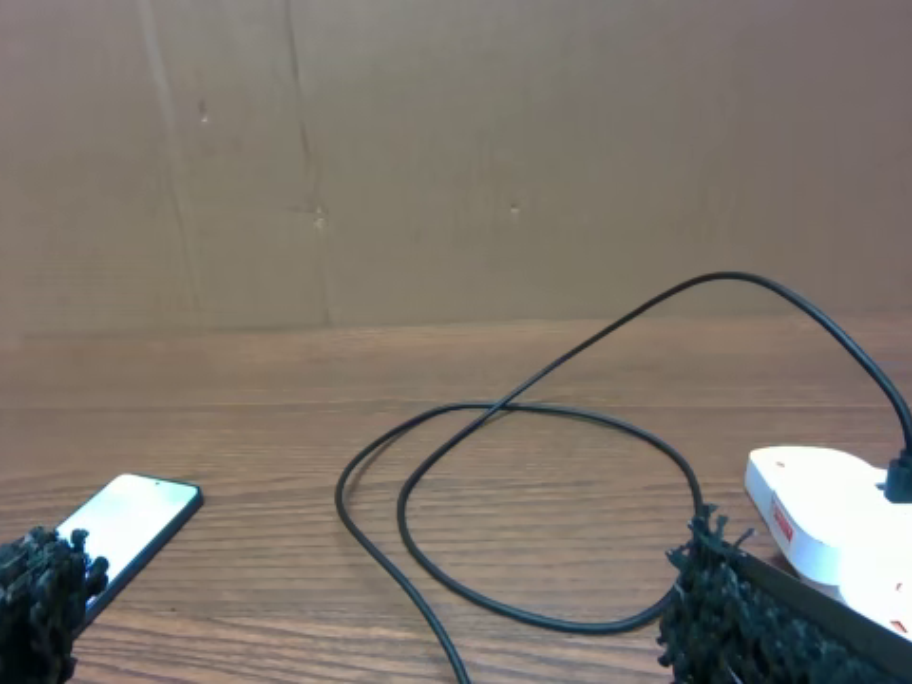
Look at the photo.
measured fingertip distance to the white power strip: 10.9 in
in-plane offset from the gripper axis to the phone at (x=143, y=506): left 6.3 in, down 7.8 in
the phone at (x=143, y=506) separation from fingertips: 14.1 in
